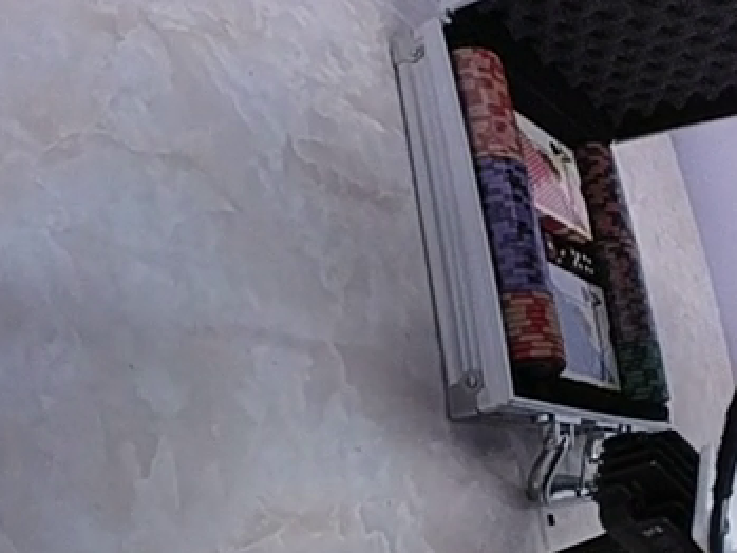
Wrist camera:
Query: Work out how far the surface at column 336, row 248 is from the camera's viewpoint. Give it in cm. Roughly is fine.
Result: 30cm
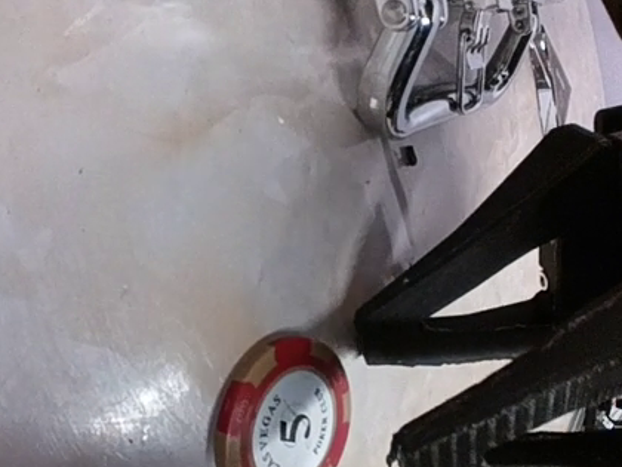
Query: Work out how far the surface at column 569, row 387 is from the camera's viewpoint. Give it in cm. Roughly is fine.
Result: 7cm
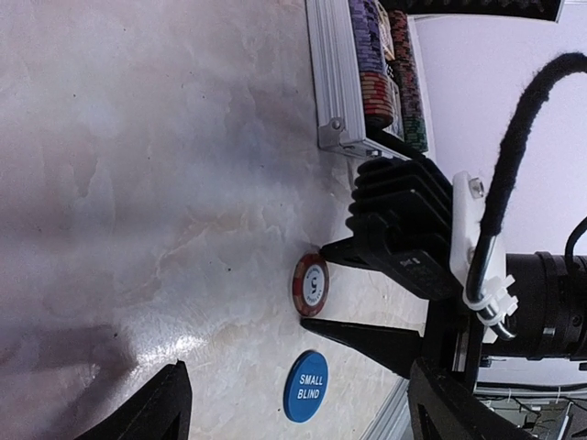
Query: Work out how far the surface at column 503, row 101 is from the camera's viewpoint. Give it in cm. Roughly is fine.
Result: 63cm
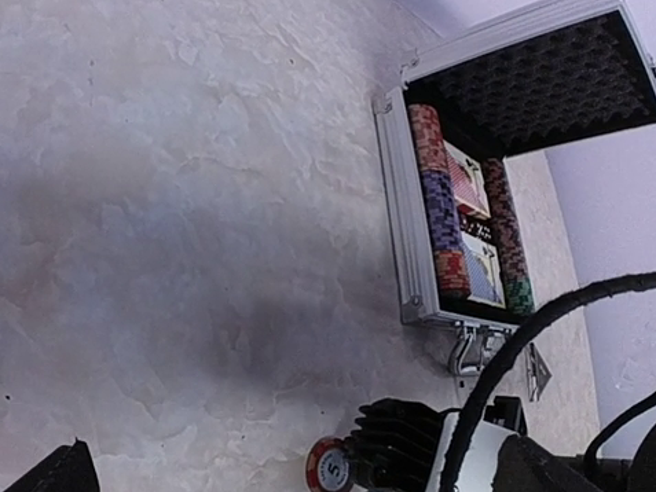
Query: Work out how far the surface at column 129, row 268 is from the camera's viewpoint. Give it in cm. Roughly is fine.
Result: 22cm
